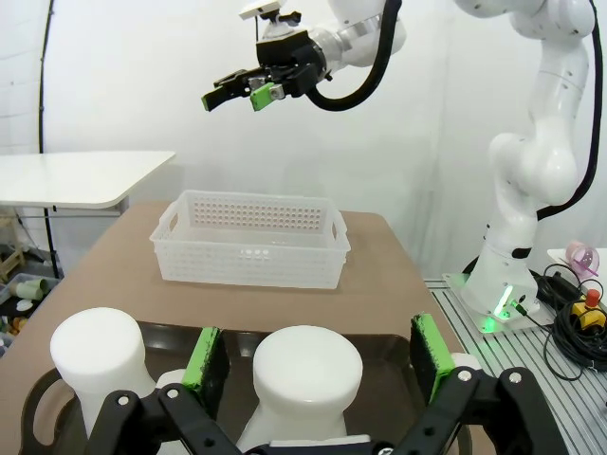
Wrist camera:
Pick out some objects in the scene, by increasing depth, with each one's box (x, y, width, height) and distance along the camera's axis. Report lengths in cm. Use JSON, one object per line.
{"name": "white plastic bottle", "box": [50, 308, 106, 128], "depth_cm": 13.6}
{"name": "dark brown tray", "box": [52, 322, 418, 133], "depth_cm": 32.5}
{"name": "white plastic basket", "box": [150, 191, 201, 98], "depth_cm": 62.9}
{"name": "pink transparent plastic object", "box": [566, 242, 33, 38], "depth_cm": 76.2}
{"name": "white table", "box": [0, 151, 175, 58], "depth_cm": 88.3}
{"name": "green cup", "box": [9, 282, 36, 18], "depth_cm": 139.3}
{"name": "green cup", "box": [24, 278, 25, 17], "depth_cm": 147.5}

